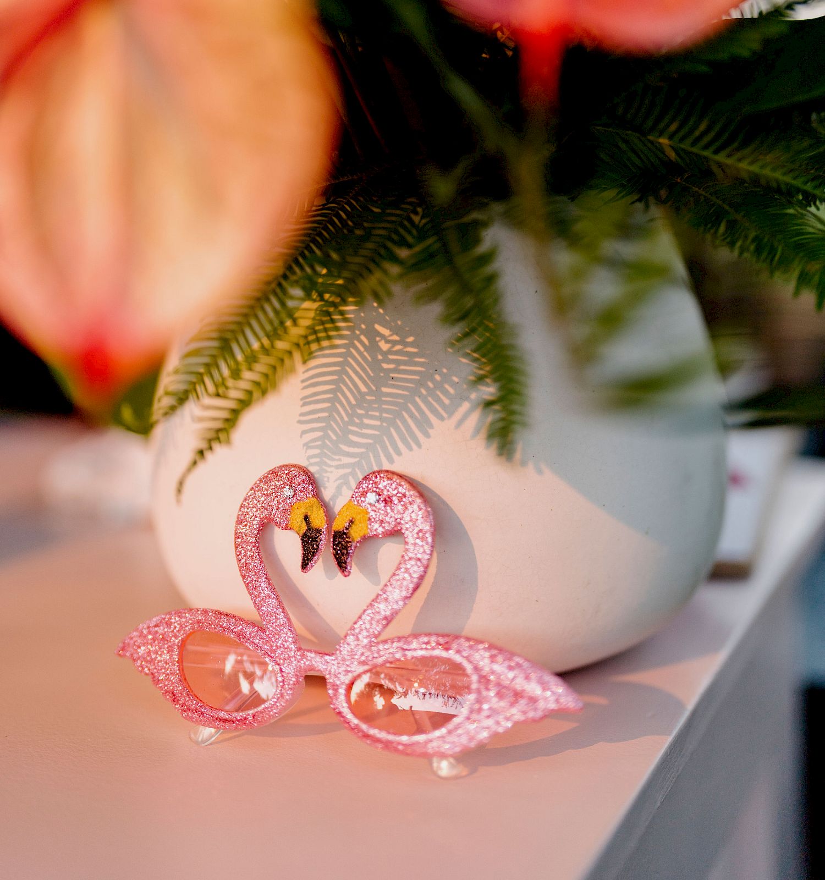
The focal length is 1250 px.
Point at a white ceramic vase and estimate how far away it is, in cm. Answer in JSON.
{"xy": [491, 516], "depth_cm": 44.7}
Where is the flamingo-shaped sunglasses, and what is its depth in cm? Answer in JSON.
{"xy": [361, 669], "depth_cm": 44.2}
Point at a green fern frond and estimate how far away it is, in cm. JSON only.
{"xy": [285, 291], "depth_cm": 40.7}
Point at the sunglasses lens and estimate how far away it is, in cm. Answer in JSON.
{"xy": [410, 695], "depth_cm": 45.8}
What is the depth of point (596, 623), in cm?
47.3
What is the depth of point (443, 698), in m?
0.45
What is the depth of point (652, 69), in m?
0.40
